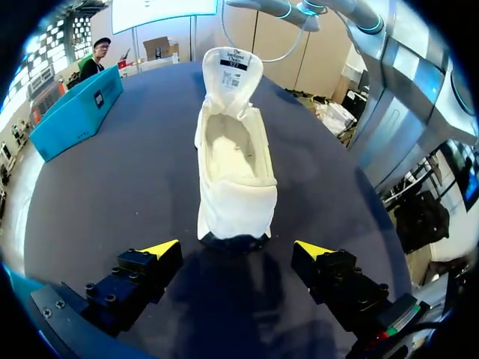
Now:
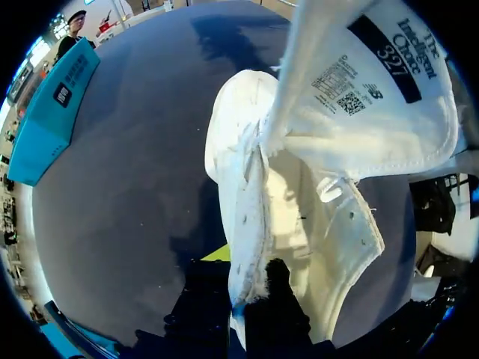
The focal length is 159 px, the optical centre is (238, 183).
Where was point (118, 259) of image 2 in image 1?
[113, 196]
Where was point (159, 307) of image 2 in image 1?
[129, 234]
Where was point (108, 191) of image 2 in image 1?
[123, 156]
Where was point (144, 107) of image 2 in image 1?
[158, 118]
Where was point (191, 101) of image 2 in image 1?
[187, 117]
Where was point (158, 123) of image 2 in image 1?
[166, 126]
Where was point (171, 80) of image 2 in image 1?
[176, 107]
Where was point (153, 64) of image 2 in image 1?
[165, 98]
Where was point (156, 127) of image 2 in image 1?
[164, 128]
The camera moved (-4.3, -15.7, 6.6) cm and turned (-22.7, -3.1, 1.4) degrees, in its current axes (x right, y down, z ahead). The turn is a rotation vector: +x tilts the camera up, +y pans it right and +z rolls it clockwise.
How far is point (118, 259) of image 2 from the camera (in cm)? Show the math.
Match in image 1: (113, 196)
Lens distortion: too large to triangulate
Estimated depth ≈ 14.6 cm
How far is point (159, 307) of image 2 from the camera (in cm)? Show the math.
Match in image 1: (129, 234)
Lens distortion: too large to triangulate
Estimated depth ≈ 13.6 cm
